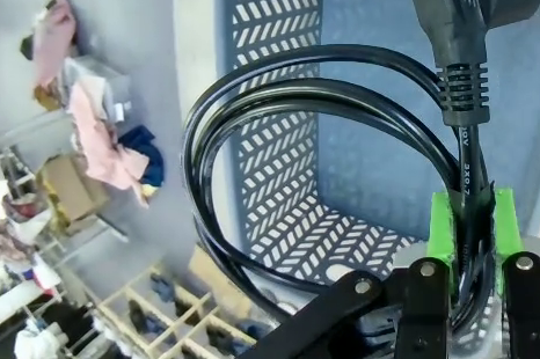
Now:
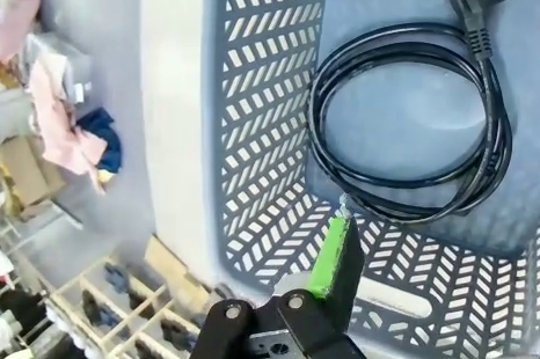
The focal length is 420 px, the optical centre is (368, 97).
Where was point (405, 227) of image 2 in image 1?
[400, 231]
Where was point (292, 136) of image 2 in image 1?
[301, 158]
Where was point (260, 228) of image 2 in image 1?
[278, 234]
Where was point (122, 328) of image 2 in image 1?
[168, 335]
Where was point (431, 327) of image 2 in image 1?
hidden
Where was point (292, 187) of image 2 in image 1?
[306, 199]
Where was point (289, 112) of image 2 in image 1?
[296, 140]
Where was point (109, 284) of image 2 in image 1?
[155, 293]
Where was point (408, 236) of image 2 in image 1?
[403, 239]
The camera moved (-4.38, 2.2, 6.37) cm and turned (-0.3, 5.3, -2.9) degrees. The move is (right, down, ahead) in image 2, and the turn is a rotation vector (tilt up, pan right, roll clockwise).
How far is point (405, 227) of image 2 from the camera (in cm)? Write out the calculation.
In image 1: (400, 231)
Lens distortion: too large to triangulate
Depth ≈ 35.0 cm
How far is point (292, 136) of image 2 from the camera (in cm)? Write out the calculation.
In image 1: (301, 158)
Lens distortion: small
Corrected for the turn = (301, 158) rotated by (0.3, -5.3, 2.9) degrees = (257, 152)
Disparity in x = 257 − 292 = -35 px
Pixels from centre = 257 − 368 = -111 px
Depth = (focal length × move right − pixels from centre × move ahead) ÷ disparity = (420 × (-4.38) − (-111) × 6.37) ÷ (-35) = (-1839.6 − (-707.07)) ÷ (-35) = -1132.53 ÷ (-35) = 32.4 cm
